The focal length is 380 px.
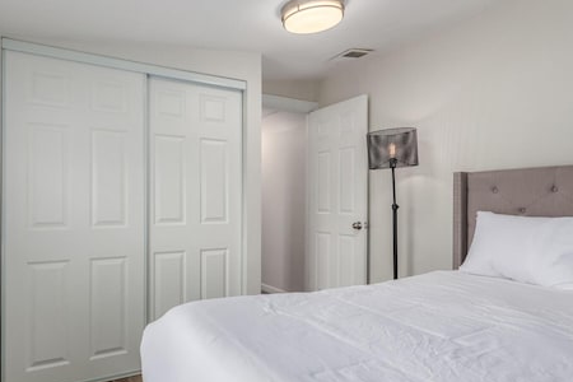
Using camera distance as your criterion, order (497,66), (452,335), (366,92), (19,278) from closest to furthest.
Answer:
1. (452,335)
2. (19,278)
3. (497,66)
4. (366,92)

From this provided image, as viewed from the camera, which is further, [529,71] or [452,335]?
[529,71]

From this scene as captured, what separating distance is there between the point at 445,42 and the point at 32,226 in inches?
116

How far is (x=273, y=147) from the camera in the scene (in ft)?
15.8

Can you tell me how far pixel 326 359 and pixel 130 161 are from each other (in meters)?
2.01

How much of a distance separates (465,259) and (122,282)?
218 centimetres

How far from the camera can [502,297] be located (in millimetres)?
1624

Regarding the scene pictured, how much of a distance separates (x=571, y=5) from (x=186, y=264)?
273 cm

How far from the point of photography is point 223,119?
114 inches

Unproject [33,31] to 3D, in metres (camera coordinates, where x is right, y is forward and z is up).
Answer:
(-1.48, 2.16, 0.93)

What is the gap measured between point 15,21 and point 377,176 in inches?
104

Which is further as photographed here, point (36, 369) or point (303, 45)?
point (303, 45)

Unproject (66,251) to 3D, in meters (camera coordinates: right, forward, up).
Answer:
(-1.38, 2.26, -0.38)

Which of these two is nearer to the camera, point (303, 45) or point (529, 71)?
point (529, 71)

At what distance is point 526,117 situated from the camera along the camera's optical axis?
2341mm

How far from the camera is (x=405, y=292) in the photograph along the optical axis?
1.71 metres

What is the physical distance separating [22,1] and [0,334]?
1822 millimetres

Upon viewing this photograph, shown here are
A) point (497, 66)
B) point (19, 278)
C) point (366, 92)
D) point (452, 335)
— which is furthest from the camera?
point (366, 92)

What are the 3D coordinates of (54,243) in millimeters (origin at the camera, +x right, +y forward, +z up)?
(-1435, 2218, -327)

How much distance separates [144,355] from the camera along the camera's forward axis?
1.36 m

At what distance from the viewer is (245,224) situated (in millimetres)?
2909

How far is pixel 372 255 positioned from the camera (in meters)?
3.19

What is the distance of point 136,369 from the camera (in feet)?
8.09
